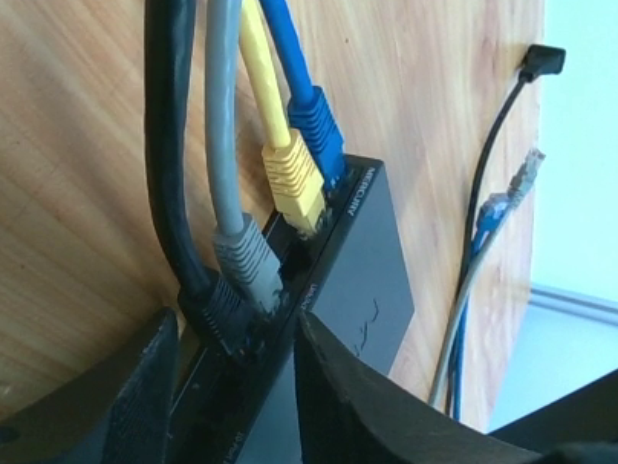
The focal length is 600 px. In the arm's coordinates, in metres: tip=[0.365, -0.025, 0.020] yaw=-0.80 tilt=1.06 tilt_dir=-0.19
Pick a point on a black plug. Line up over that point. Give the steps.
Black plug: at (543, 62)
Spot straight below the gripper: (232, 333)
Offset right in the picture ~ 0.399 m
Offset up in the picture ~ 0.058 m
Picture right, in the arm's axes = (cos(yaw), sin(yaw)) = (cos(-0.80), sin(-0.80)) = (0.697, -0.717)
Picture up, in the arm's axes = (-sin(yaw), cos(yaw)) = (0.717, 0.697)
Move = offset right * picture right + offset up * picture up = 0.399 * (0.697, -0.717) + 0.058 * (0.717, 0.697) = (0.320, -0.246) m
Target = tip + move = (0.365, -0.025) + (0.320, -0.246) = (0.685, -0.271) m
Distance to move = sqrt(0.320**2 + (-0.246)**2) = 0.404 m
Lined up before the move (within 0.02 m)? 0.404 >= 0.02, so no
